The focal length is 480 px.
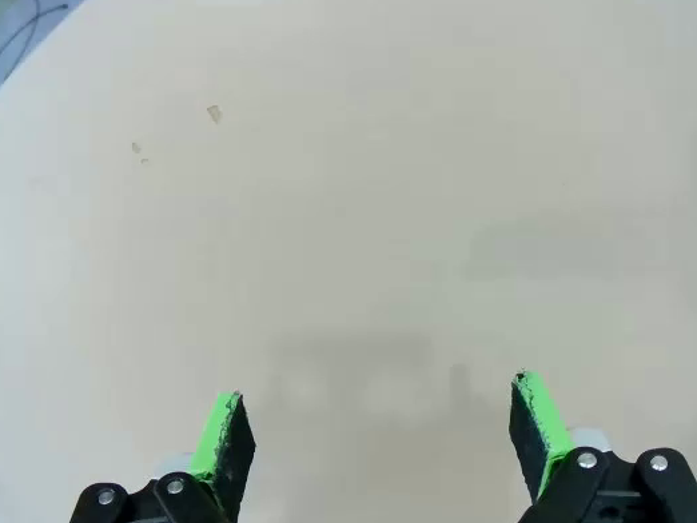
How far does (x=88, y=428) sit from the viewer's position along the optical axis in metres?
0.28

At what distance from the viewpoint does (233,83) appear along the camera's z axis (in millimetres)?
281

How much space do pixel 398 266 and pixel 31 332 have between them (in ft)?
0.86

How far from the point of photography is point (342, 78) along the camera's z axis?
268 mm

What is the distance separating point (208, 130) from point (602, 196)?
231mm

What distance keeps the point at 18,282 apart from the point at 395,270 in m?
0.28

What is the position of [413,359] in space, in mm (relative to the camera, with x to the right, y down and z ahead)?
(33, 50, 243)

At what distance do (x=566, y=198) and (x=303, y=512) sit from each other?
225 mm

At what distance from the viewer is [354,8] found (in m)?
0.27

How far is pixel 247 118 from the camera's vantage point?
0.906ft

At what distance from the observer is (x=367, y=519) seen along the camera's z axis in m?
0.24

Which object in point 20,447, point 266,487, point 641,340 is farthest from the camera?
point 20,447

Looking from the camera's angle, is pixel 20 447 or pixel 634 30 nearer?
pixel 634 30

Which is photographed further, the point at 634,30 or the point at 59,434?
the point at 59,434

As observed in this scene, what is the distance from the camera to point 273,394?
257mm

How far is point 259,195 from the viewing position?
26.9cm

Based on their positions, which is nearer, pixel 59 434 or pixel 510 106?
pixel 510 106

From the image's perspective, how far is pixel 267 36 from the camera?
280mm

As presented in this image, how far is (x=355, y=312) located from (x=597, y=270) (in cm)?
13.0

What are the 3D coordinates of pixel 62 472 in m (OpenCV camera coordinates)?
(-0.205, 0.149, 0.279)

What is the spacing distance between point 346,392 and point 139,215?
0.546 feet

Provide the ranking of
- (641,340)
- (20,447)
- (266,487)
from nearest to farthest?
(641,340) → (266,487) → (20,447)

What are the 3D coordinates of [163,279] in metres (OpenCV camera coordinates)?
(-0.111, 0.011, 0.276)
